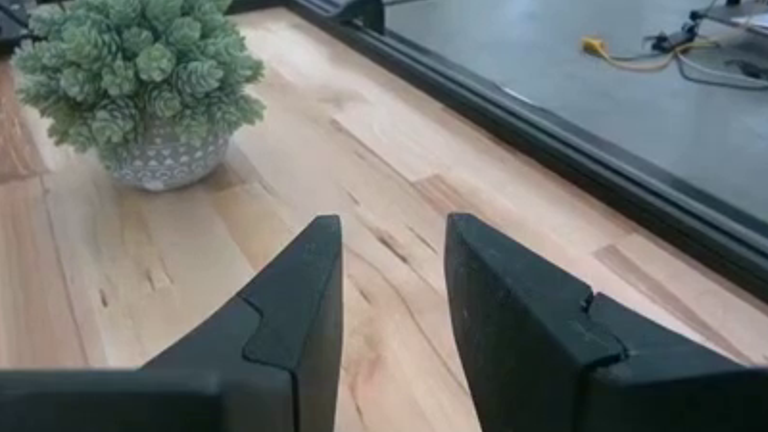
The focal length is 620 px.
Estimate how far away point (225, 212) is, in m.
0.409
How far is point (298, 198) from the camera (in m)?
0.422
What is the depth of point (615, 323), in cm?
6.6
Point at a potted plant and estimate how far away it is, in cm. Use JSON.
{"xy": [137, 68], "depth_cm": 35.4}
